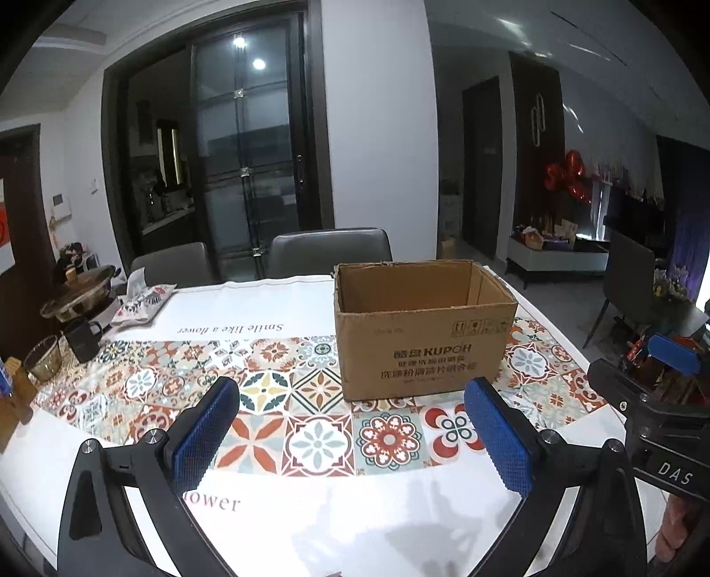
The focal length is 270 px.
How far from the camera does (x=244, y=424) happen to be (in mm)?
338

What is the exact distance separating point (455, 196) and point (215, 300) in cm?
343.3

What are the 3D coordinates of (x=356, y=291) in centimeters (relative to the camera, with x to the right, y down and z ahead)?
(0.7, -1.6, 44.2)

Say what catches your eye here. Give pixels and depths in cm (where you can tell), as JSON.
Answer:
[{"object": "dark mug", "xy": [82, 339]}, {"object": "glass door", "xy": [249, 147]}, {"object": "desk", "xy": [355, 523], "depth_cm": 21.7}, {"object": "cardboard box", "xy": [423, 328], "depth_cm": 30.7}]

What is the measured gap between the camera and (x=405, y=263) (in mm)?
424

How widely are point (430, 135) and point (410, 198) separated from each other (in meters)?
0.39

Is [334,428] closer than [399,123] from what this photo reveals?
Yes

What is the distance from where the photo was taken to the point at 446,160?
10.975 ft

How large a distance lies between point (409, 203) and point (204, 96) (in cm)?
140.3

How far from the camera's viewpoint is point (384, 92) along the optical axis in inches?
43.71

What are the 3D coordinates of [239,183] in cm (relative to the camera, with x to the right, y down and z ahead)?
(-66.2, -70.0, 140.5)

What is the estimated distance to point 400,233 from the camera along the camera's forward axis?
1.50 meters

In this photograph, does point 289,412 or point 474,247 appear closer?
point 289,412

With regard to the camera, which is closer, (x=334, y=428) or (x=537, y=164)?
(x=334, y=428)

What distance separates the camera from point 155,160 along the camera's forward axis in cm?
217.0

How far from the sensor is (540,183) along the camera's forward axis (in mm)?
1983

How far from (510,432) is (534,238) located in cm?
250.4

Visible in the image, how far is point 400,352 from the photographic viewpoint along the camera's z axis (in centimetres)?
32.4
